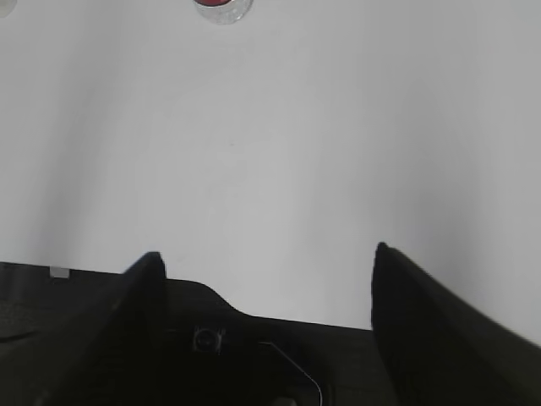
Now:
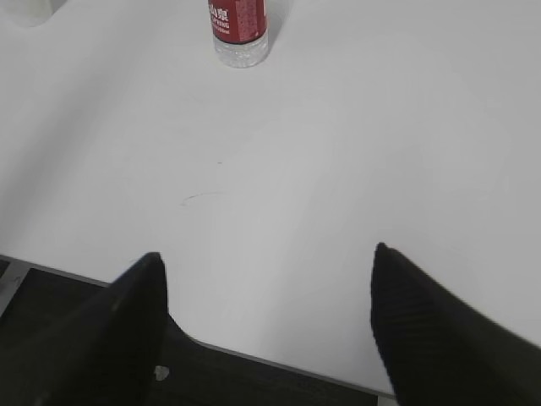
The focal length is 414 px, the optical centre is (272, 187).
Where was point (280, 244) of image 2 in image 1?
[305, 222]
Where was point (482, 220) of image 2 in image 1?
[492, 163]
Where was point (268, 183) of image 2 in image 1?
[283, 161]
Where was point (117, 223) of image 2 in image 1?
[156, 226]
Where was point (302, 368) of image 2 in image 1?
[343, 328]
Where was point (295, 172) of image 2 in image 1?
[306, 143]
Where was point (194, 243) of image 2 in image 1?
[229, 233]
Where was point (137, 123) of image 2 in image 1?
[143, 117]
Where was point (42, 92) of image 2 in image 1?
[42, 99]
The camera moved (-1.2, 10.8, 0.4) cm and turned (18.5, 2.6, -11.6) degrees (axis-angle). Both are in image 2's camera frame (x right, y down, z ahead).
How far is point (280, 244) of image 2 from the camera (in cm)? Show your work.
In image 1: (305, 222)
Lens distortion: small
With the camera's turn undone = (305, 222) rotated by (-18.5, -2.6, 11.6) degrees = (265, 369)
Shift in y = 369 - 244 = 125 px
Pixels from centre = 369 - 187 = 182 px
Depth = (focal length * move down - pixels from centre * move ahead) / shift = (414 * 10.8 - 182 * 0.4) / 125 = (4471.2 - 72.8) / 125 = 4398.4 / 125 = 35.2 cm
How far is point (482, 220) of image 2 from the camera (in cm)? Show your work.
In image 1: (492, 163)
Lens distortion: small
With the camera's turn undone = (492, 163) rotated by (-18.5, -2.6, 11.6) degrees = (466, 343)
Shift in y = 343 - 220 = 123 px
Pixels from centre = 343 - 187 = 156 px
Depth = (focal length * move down - pixels from centre * move ahead) / shift = (414 * 10.8 - 156 * 0.4) / 123 = (4471.2 - 62.4) / 123 = 4408.8 / 123 = 35.8 cm
